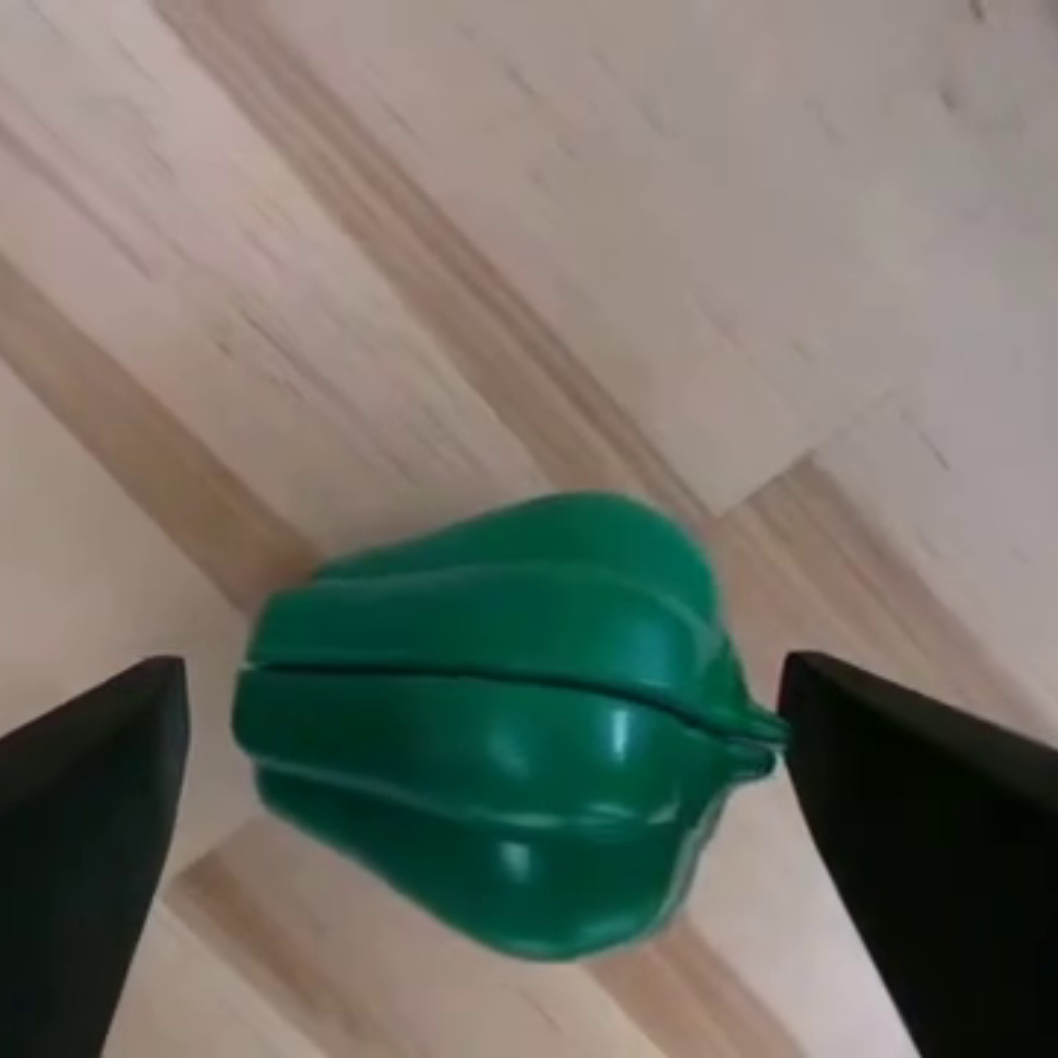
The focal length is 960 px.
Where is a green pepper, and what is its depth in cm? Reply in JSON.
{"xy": [501, 724], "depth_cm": 8.6}
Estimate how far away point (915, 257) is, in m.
0.108
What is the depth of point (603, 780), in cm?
8.6
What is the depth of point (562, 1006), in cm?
14.5
